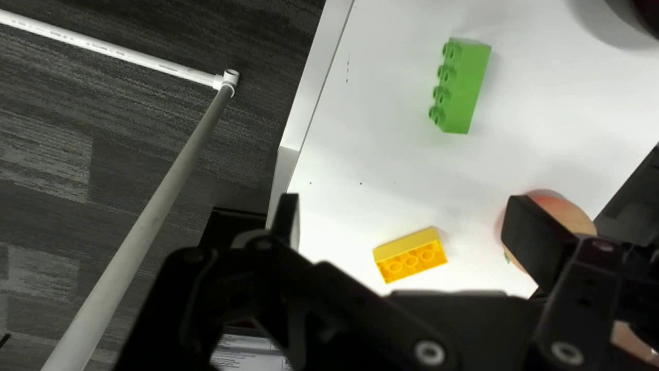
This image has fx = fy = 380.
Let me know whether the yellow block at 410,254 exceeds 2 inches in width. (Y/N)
N

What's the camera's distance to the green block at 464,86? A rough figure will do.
Around 10 inches

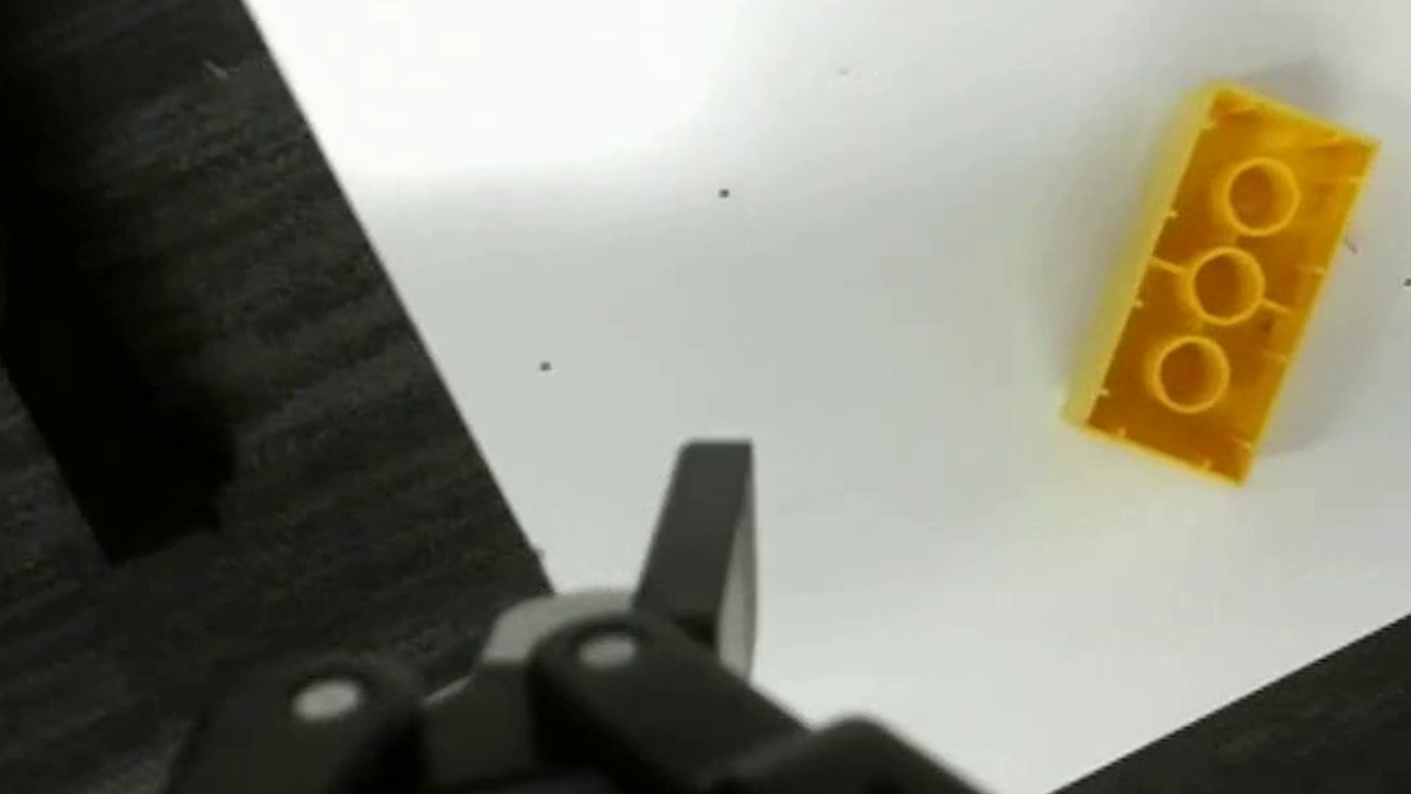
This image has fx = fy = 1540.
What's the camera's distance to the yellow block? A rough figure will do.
Around 11 inches

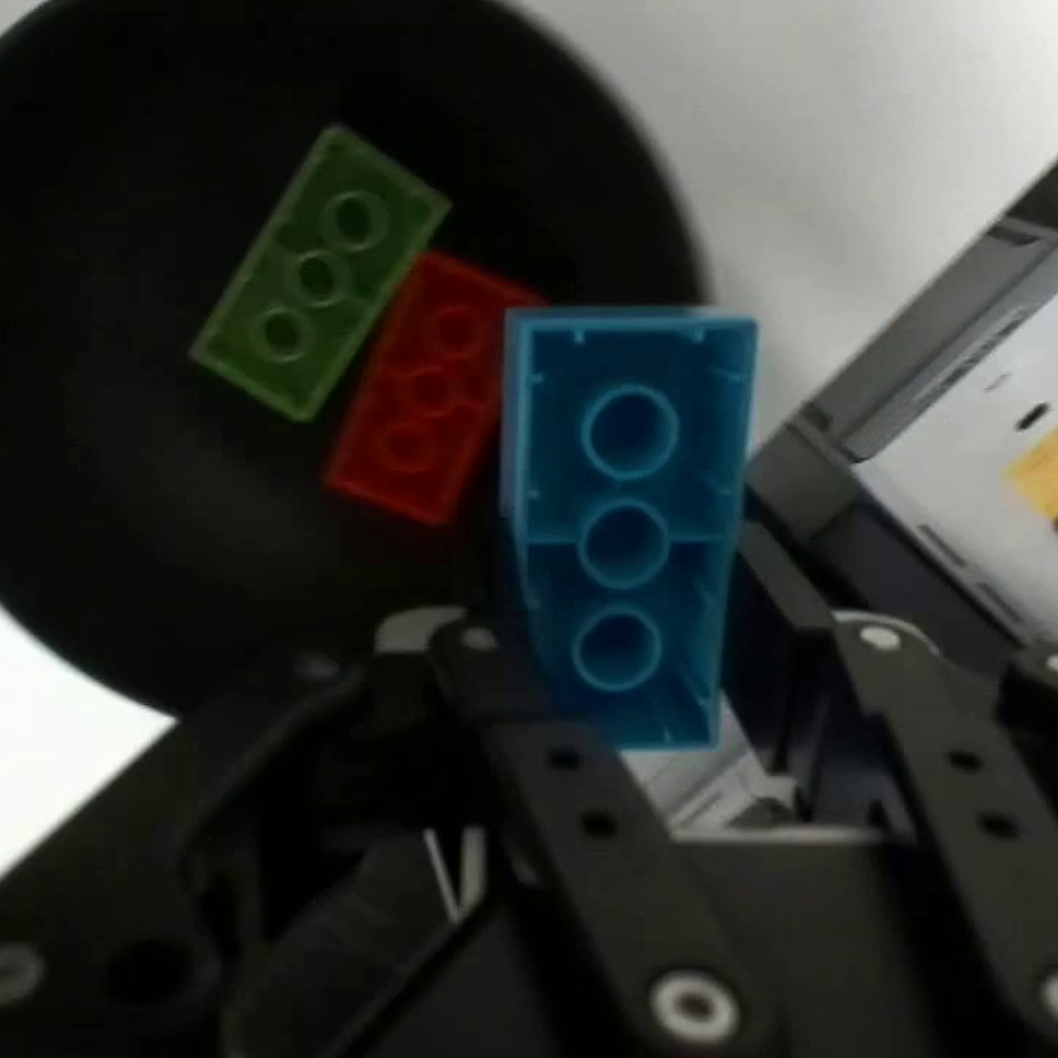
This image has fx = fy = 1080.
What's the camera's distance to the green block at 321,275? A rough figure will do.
Around 10 inches

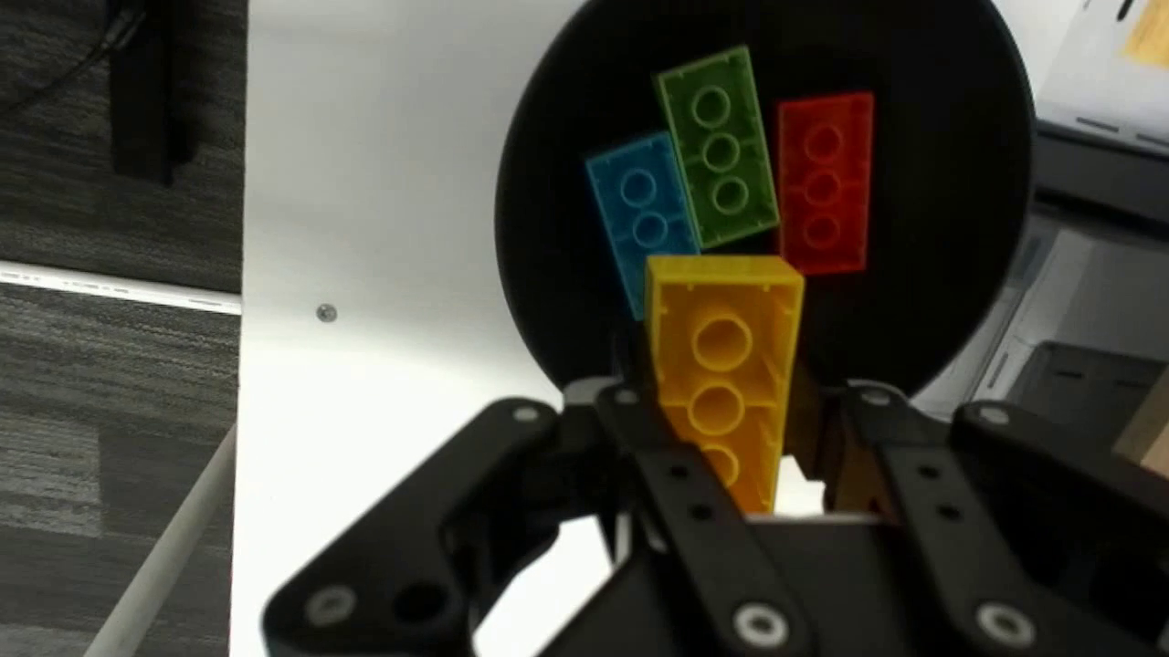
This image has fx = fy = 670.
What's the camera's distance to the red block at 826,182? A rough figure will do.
Around 9 inches

